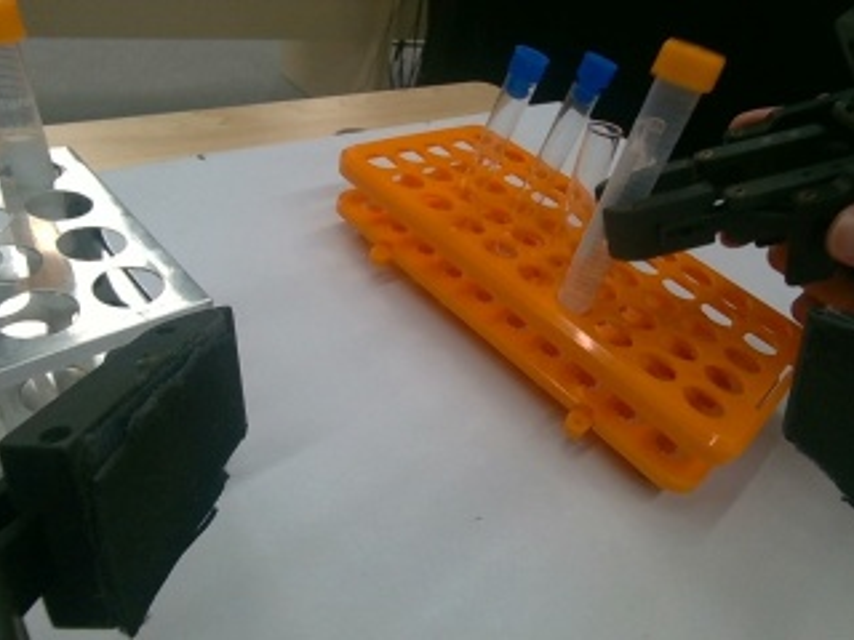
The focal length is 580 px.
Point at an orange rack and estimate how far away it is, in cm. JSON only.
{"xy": [663, 366], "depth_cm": 24.7}
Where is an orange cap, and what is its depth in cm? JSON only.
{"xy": [687, 65], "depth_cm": 18.6}
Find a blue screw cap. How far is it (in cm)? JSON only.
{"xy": [529, 60], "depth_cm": 26.2}
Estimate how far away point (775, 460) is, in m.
0.289
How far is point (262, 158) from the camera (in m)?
0.384
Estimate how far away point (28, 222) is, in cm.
17.6
